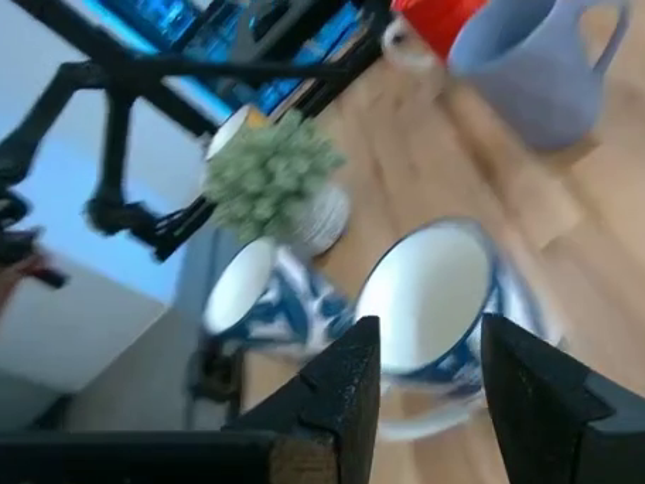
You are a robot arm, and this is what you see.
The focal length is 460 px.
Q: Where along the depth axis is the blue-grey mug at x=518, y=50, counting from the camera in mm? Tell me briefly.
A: Roughly 292 millimetres from the viewpoint.
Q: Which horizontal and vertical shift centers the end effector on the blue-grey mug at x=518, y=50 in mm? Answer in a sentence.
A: Move 72 millimetres right and 76 millimetres up.
